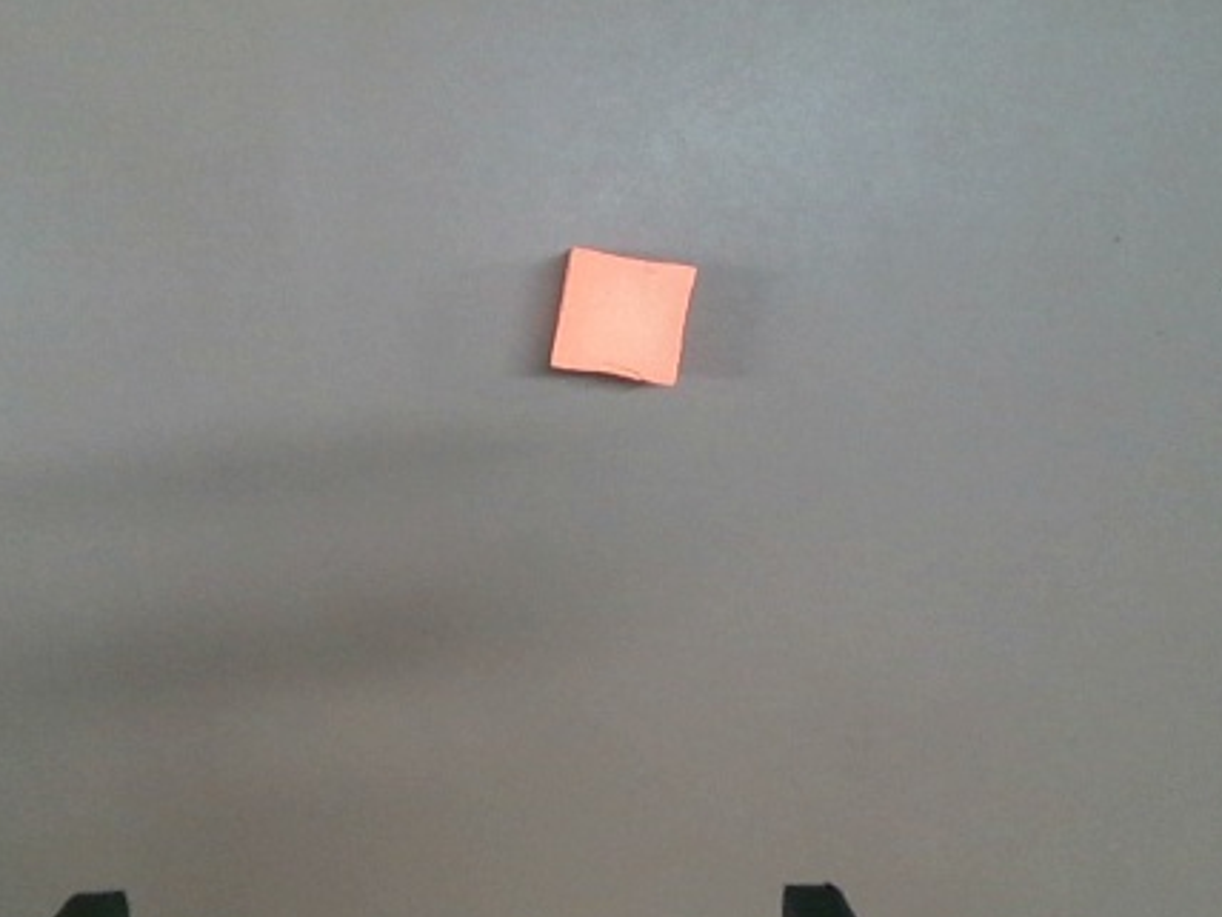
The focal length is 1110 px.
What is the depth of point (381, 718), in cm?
65.7
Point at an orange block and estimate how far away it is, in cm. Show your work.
Location: (623, 309)
Endpoints: (562, 307), (683, 326)
Span in pixels = √((683 - 562)² + (326 - 307)²) = 122 px
Physical span ≈ 6.5 cm
Depth = focal length × physical span / span in pixels = 1110 × 6.5 / 122 = 59.1 cm
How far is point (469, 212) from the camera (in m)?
0.59
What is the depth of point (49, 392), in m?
0.62
